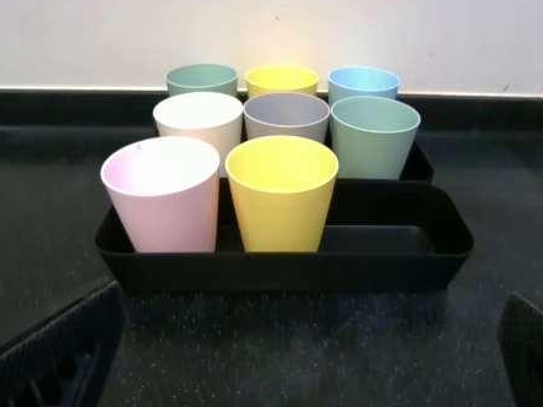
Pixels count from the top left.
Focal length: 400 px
The estimated depth of the large pink cup at pixel <158, 174> from the camera is 0.281 m.
The estimated depth of the tray at pixel <398, 239> from the camera is 0.331 m.
The estimated depth of the yellow cup at pixel <281, 167> from the camera is 0.293 m.
